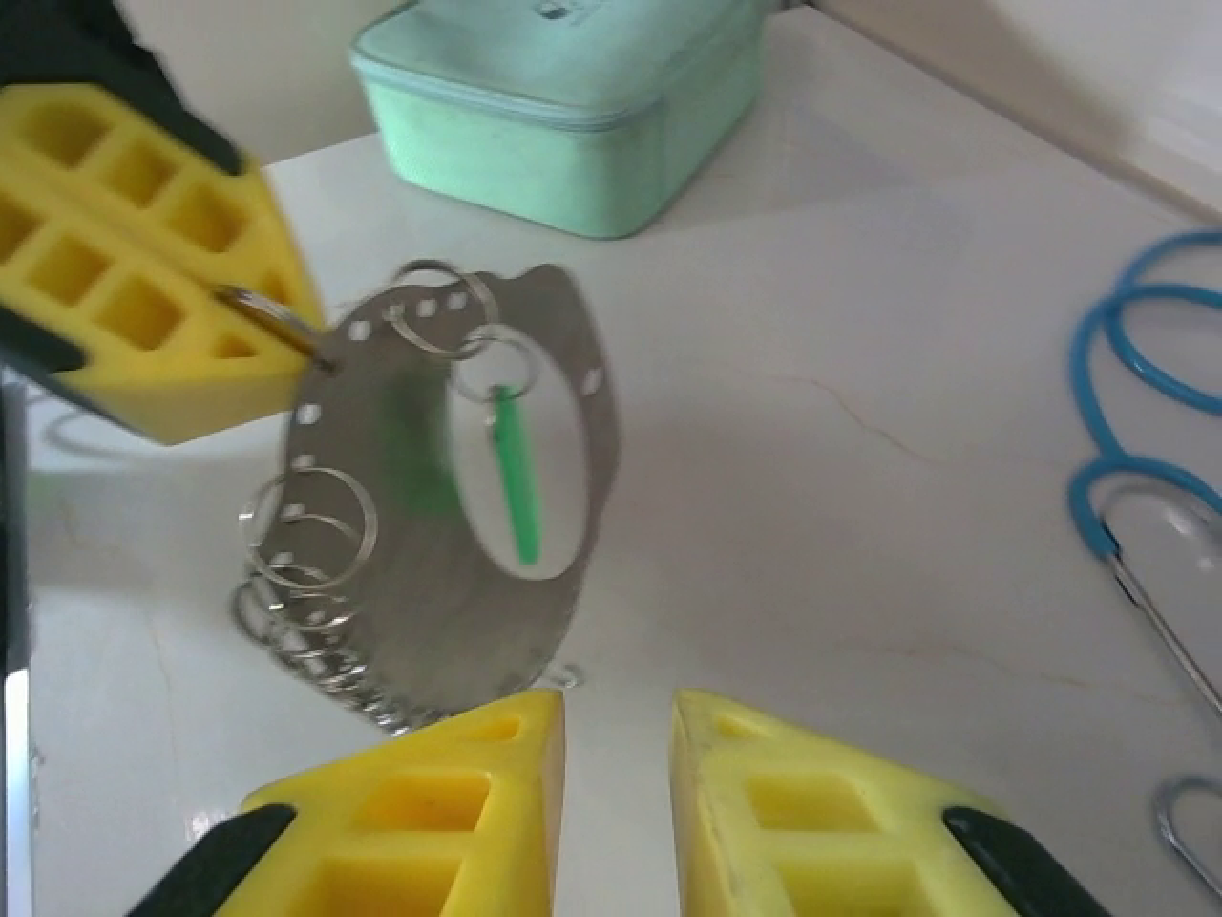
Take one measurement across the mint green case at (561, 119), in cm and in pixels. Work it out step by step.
Physical span ≈ 26.3 cm
Edges: (375, 119), (739, 119)
Span in the image = 739 − 375 = 364 px
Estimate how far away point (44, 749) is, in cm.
31.0
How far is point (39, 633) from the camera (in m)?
0.34
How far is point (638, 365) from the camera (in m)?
0.43
